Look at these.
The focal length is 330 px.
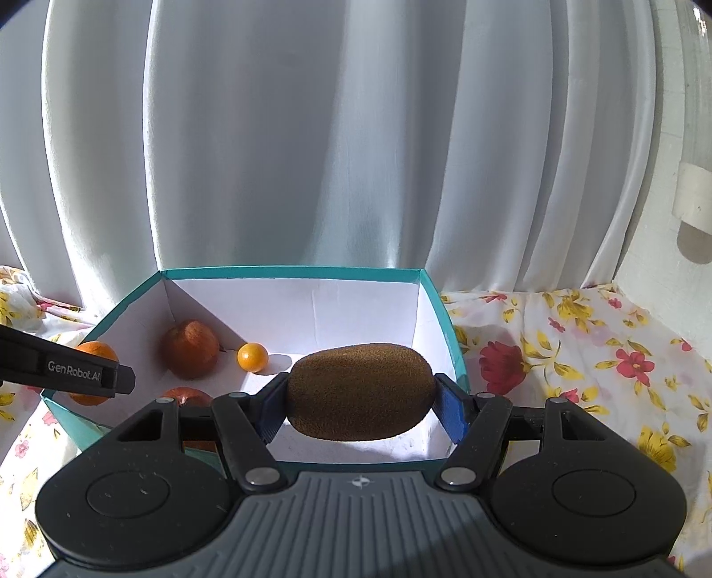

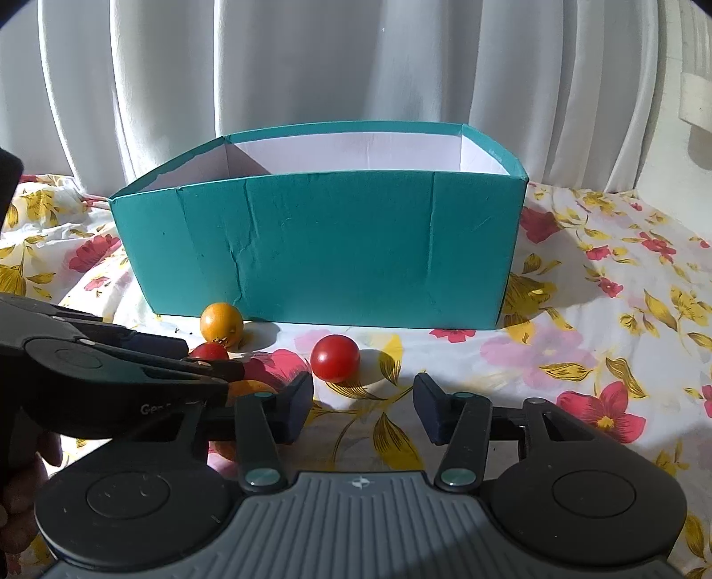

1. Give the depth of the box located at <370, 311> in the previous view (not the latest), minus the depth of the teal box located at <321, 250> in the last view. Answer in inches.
5.4 inches
